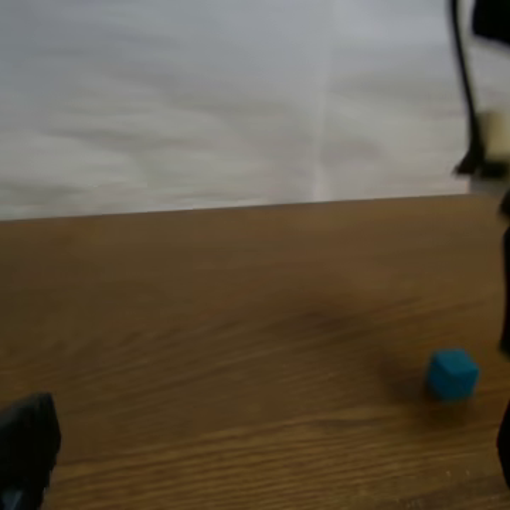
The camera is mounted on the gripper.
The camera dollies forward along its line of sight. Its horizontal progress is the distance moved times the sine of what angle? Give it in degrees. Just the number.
61

